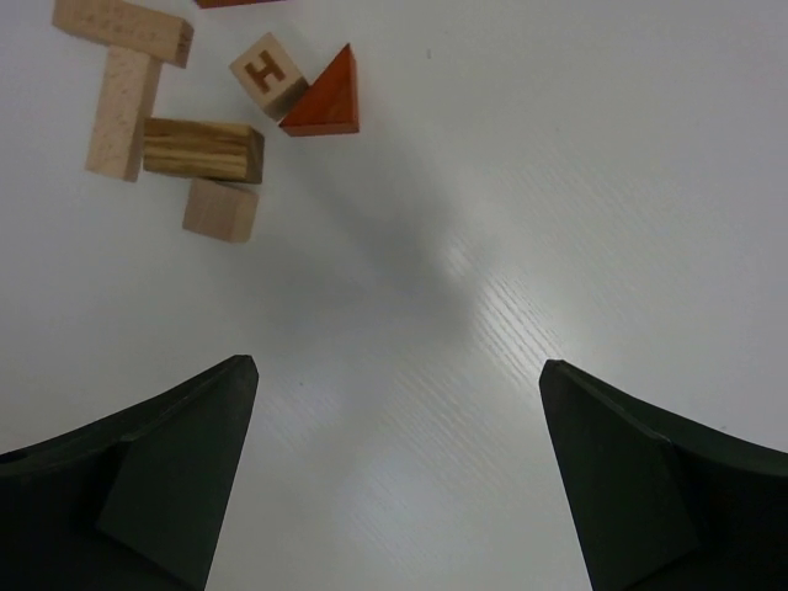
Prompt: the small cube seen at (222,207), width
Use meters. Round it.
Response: ~0.04m

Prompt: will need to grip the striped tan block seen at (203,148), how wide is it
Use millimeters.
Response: ~31mm

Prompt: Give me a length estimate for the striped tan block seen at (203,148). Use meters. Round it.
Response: ~0.06m

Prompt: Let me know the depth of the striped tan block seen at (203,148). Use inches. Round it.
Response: ~11in

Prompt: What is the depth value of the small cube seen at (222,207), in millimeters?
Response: ~272mm

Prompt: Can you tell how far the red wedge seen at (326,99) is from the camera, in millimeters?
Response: ~262mm

